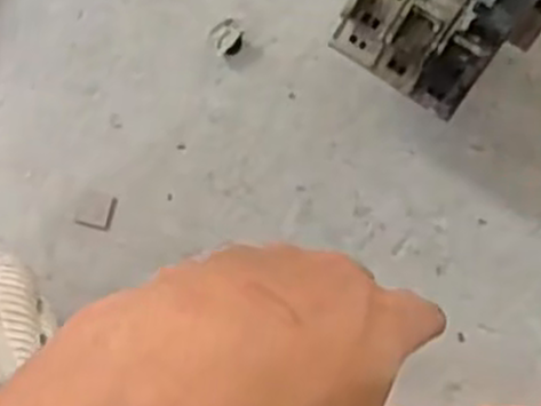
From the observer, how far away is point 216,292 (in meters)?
0.256

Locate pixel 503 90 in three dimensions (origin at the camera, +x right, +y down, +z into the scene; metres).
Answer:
(0.131, -0.063, 0.516)

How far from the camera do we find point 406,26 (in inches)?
17.09

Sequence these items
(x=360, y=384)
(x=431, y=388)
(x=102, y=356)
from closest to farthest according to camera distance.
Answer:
(x=102, y=356)
(x=360, y=384)
(x=431, y=388)

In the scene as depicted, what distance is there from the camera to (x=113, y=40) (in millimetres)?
509

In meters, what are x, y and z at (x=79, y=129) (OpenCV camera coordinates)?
(-0.105, -0.040, 0.503)

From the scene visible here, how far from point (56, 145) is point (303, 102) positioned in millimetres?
138

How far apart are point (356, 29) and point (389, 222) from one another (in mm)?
112

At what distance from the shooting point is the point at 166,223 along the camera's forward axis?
49.8cm

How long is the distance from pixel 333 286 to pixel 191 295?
0.175 ft

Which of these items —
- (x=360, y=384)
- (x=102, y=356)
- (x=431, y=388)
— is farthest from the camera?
(x=431, y=388)

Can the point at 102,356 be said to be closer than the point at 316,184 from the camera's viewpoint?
Yes

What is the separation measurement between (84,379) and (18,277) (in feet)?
0.649

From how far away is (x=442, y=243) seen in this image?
0.500 metres

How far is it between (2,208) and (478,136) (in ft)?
0.861

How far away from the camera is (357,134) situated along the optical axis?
1.664ft

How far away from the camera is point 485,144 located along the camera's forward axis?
51.0 centimetres

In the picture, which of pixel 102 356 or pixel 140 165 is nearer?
pixel 102 356

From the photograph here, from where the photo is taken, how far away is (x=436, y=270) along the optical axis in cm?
49.8

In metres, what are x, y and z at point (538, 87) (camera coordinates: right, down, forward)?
(0.149, -0.065, 0.515)

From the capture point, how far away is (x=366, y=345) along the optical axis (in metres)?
0.278

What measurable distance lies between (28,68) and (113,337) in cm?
30.3
